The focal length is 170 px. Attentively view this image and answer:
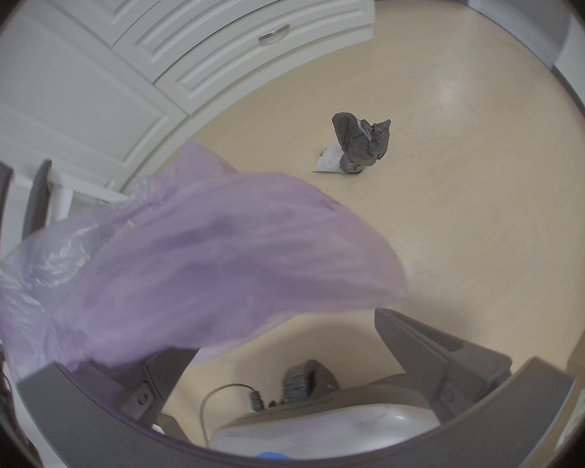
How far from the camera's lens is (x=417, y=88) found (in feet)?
1.166

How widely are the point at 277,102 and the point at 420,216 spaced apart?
0.539m

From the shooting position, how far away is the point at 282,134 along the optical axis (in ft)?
1.509

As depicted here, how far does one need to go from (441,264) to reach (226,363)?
1.963ft

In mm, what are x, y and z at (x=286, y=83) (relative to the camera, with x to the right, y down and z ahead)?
(-21, -530, 492)

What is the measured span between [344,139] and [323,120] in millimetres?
221

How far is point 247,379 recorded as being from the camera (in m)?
0.390

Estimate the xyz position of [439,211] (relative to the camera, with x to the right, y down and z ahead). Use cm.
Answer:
(32.8, -4.7, 31.5)

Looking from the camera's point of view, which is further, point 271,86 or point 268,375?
point 271,86

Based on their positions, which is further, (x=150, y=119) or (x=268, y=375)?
(x=150, y=119)

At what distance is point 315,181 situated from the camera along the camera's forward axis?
409mm

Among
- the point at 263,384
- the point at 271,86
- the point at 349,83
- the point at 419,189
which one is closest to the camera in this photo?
the point at 419,189

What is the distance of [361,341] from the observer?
32.9 centimetres

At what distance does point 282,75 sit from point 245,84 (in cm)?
14.5

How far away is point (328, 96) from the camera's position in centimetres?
43.6

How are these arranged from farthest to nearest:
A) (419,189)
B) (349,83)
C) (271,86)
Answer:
(271,86), (349,83), (419,189)

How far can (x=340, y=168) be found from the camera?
361 millimetres

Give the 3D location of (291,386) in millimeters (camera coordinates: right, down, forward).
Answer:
(-1, 273, 253)

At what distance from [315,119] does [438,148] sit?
340 mm

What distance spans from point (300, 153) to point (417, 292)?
1.417ft

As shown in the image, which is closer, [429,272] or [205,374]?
[429,272]

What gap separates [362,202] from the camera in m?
0.370

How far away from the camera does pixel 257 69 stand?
1.486 feet
